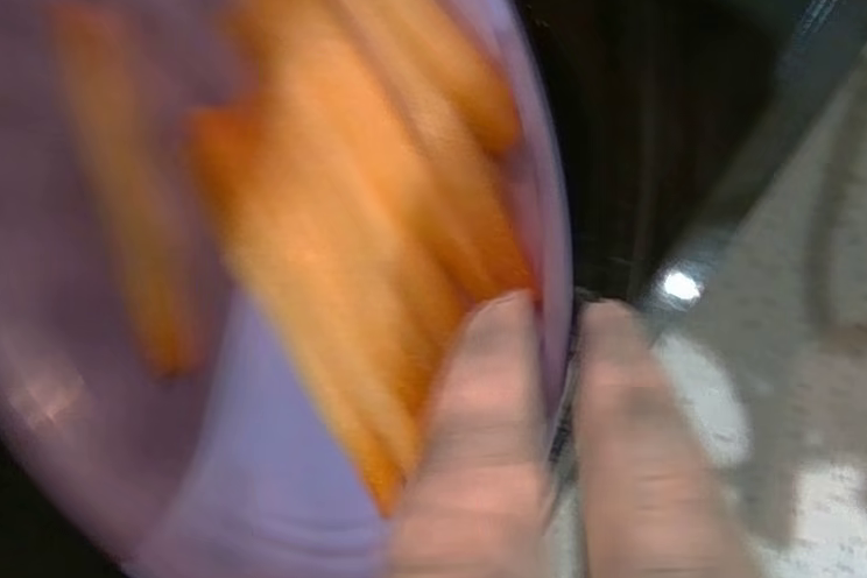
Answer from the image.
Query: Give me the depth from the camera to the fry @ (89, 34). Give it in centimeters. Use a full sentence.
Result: In camera coordinates, the fry @ (89, 34) has a depth of 17.9 cm.
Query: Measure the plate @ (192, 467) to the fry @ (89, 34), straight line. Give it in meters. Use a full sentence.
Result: The straight-line distance between the plate @ (192, 467) and the fry @ (89, 34) is 0.110 m.
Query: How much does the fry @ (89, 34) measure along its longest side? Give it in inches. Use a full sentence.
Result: The object referred to as the fry @ (89, 34) is roughly 3.6 in long.
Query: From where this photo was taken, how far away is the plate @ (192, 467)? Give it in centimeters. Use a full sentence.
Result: From where the picture was taken, the plate @ (192, 467) is about 19.8 cm away.
